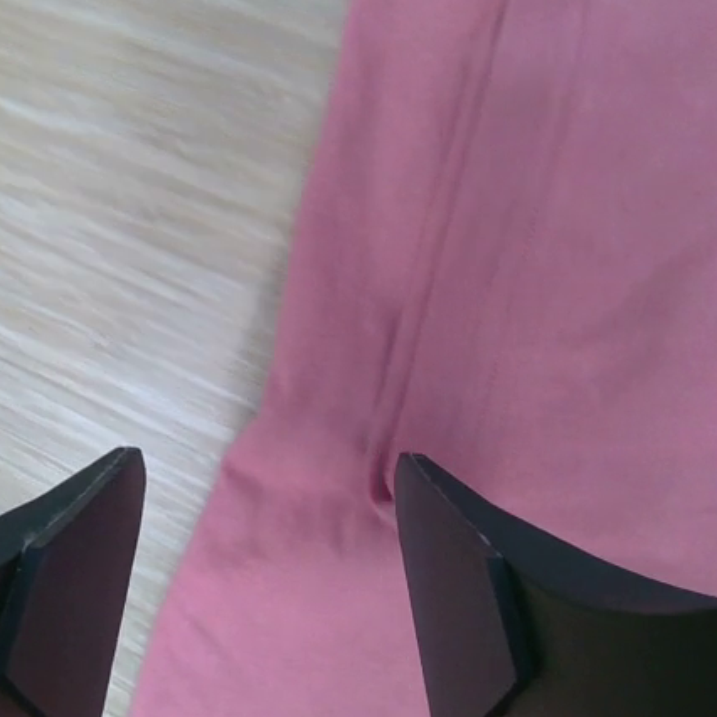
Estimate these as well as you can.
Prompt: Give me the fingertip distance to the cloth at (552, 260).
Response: 0.095 m away.

